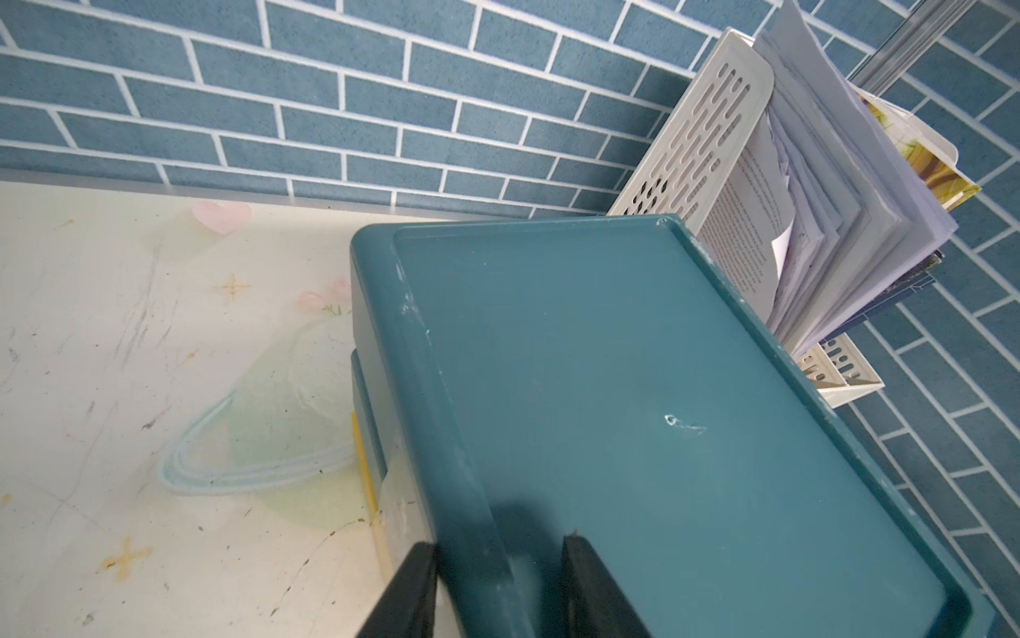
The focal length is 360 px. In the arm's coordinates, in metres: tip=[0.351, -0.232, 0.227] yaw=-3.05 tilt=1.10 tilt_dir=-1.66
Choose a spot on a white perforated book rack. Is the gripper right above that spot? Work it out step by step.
White perforated book rack: pixel (681, 174)
Where the gripper would land: (500, 540)
Gap right in the picture ≈ 0.210 m
Gap up in the picture ≈ 0.323 m
Picture right, in the arm's axes = (cos(yaw), sin(yaw)) = (cos(-3.05), sin(-3.05)) = (-0.996, -0.091)
Picture up, in the arm's axes = (-sin(yaw), cos(yaw)) = (0.091, -0.996)
Move = gap right * picture right + gap up * picture up = 0.210 * (-0.996, -0.091) + 0.323 * (0.091, -0.996) = (-0.180, -0.341) m
Goal = tip + move = (0.351, -0.232) + (-0.180, -0.341) = (0.171, -0.573) m
Length of the move = sqrt((-0.180)^2 + (-0.341)^2) = 0.386 m
Lined up (within 0.02 m)? 0.386 >= 0.02, so no
